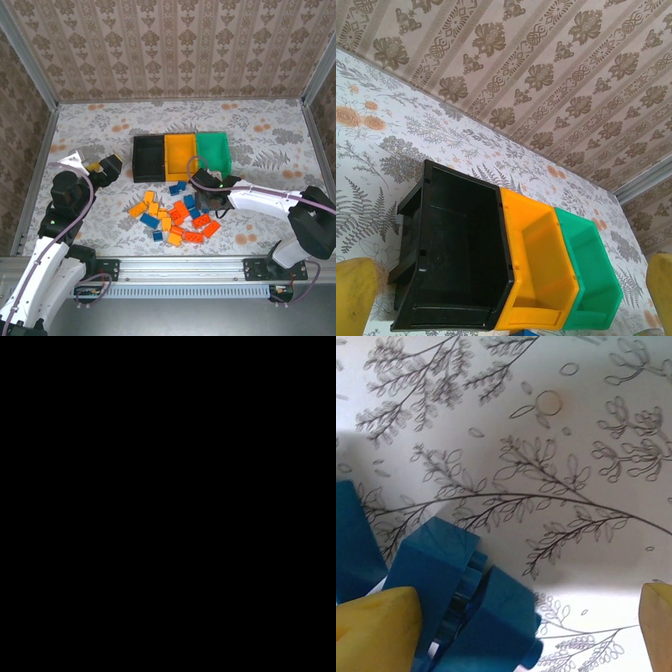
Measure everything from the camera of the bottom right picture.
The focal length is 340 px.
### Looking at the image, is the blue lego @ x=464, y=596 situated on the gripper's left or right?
left

